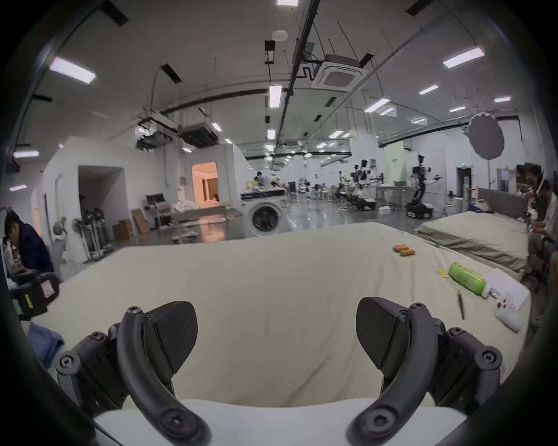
From where this photo was taken, how far away is the spot at pixel (149,264)? (Unit: cm)

67.1

Which has the larger depth value, the spot at pixel (213,348) or the spot at pixel (404,213)?

spot at pixel (404,213)

farther from camera: the spot at pixel (202,134) or the spot at pixel (368,212)?

spot at pixel (202,134)

Between the spot at pixel (203,334) and the spot at pixel (270,290), which is at greater depth?

spot at pixel (270,290)

What distance is there between the spot at pixel (213,348) and the spot at pixel (202,134)? (Unit: cm)

656.6

The spot at pixel (404,213) and the spot at pixel (203,334): distance? (Unit: cm)

491.1

